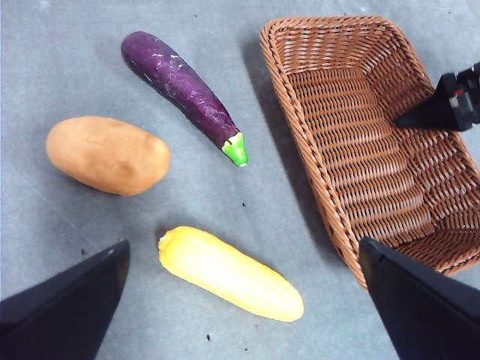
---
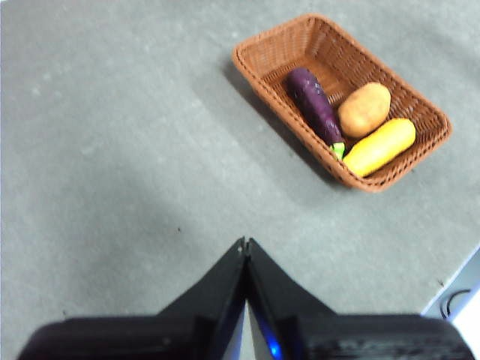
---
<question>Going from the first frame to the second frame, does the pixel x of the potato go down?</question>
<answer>no</answer>
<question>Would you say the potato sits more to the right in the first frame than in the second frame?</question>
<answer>no</answer>
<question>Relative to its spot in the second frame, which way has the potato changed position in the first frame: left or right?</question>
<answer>left</answer>
